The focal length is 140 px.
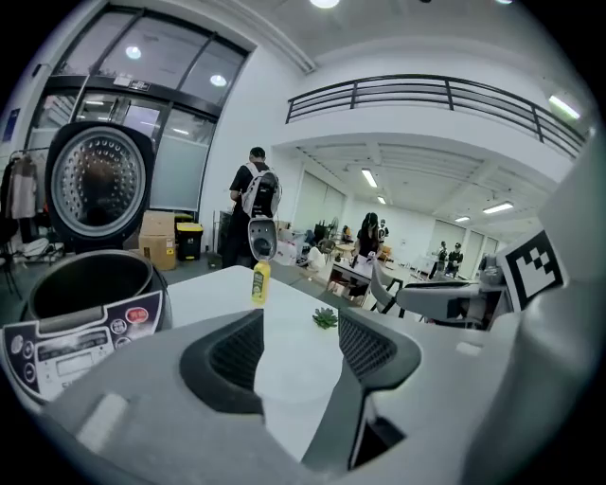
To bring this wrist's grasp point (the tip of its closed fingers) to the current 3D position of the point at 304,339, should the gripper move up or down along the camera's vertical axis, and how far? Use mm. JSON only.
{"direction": "down", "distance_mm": 220}

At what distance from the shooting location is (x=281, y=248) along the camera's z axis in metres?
2.906

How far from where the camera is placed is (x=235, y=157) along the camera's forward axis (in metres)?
2.289

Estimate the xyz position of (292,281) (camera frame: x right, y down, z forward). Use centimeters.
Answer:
(-15.8, 65.0, 221.5)

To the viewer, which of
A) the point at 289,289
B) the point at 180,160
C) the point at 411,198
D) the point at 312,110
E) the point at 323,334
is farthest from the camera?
the point at 411,198

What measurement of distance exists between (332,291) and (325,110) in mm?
3220

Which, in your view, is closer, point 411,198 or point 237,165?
point 237,165

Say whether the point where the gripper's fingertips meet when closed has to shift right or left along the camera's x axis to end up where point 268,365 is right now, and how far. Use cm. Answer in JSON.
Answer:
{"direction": "left", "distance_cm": 8.2}

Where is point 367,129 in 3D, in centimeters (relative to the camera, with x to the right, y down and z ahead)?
(89.6, -152.2, 155.6)

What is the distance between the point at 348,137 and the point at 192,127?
2.666 m

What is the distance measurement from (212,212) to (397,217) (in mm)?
5727

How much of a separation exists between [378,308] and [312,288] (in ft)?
3.804

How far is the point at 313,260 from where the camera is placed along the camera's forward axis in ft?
10.648

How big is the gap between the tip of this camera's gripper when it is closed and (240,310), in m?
0.399

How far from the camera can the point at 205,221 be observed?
2.286m

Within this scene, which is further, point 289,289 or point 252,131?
point 252,131

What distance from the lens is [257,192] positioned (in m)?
1.267

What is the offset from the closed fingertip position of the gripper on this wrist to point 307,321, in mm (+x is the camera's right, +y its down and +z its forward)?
(9, 208, 317)

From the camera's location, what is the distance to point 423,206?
4.001 metres

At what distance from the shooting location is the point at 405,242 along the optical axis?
14.944ft

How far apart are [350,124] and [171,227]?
3.001m

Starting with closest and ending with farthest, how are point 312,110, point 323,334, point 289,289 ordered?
point 323,334 → point 289,289 → point 312,110

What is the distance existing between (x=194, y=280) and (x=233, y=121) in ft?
9.405

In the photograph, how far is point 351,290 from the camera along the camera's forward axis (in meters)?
1.983

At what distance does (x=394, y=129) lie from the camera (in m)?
1.350

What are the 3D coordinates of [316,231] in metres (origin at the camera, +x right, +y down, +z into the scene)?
(0.487, -0.309, 4.723)

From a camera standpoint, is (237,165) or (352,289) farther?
(237,165)
